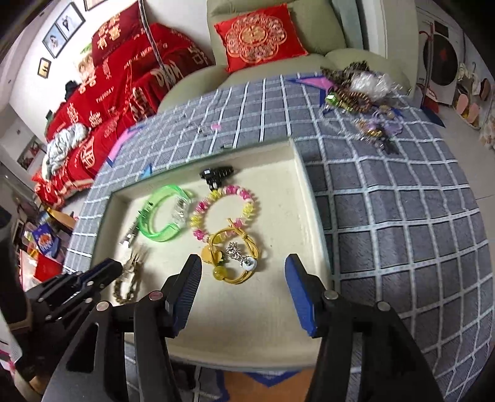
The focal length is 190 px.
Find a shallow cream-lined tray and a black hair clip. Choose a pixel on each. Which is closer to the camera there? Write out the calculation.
Shallow cream-lined tray: at (243, 327), depth ≈ 14.4 cm
Black hair clip: at (213, 176), depth ≈ 22.6 cm
Comparison: 14.4 < 22.6
Closer: shallow cream-lined tray
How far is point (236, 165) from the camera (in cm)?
22.4
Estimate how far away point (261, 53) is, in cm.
65.7
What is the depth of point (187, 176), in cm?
23.9
